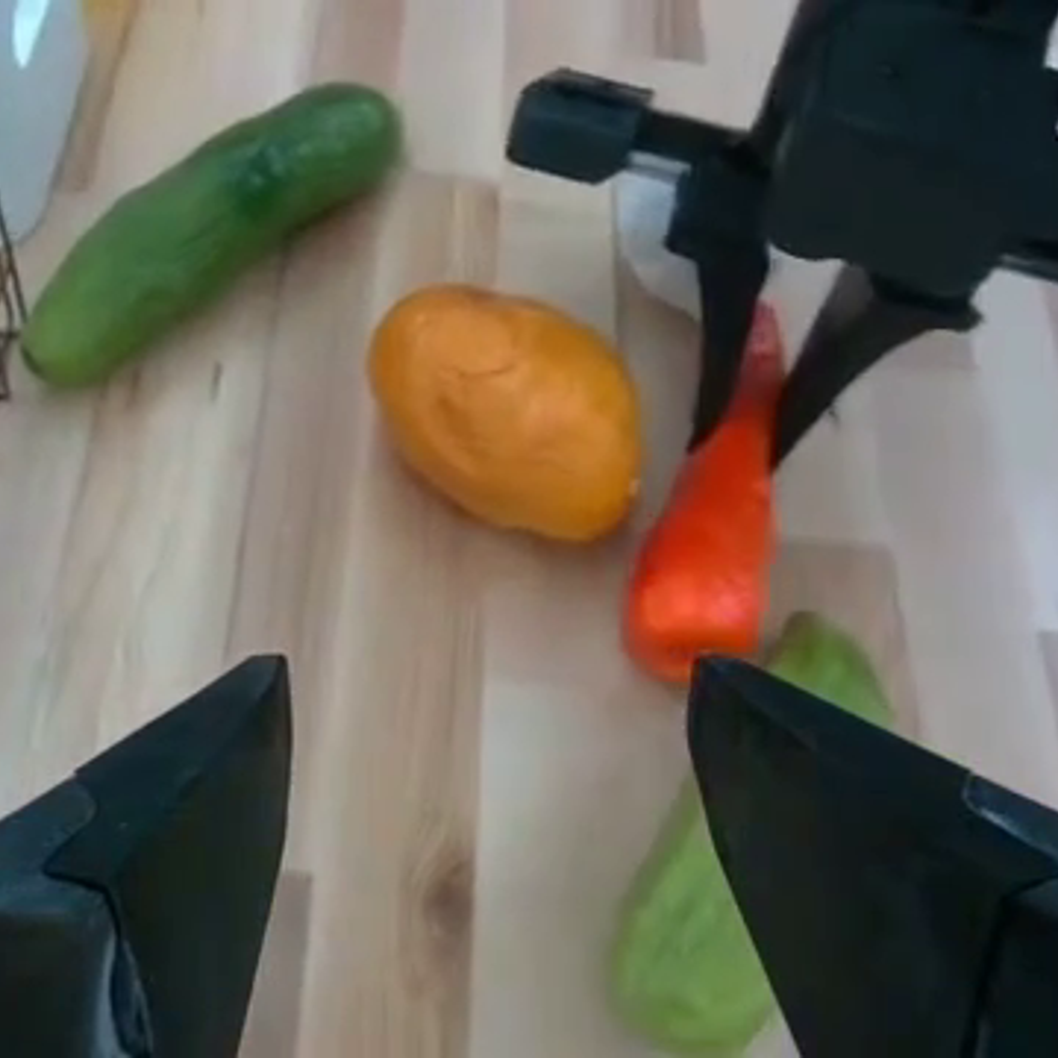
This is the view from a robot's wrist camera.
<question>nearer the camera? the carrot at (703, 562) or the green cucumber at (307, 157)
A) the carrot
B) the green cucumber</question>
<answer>A</answer>
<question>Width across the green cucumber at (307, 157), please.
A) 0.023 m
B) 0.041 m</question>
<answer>B</answer>
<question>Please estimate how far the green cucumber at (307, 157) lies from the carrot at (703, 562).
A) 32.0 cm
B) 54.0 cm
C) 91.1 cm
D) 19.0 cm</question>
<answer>D</answer>
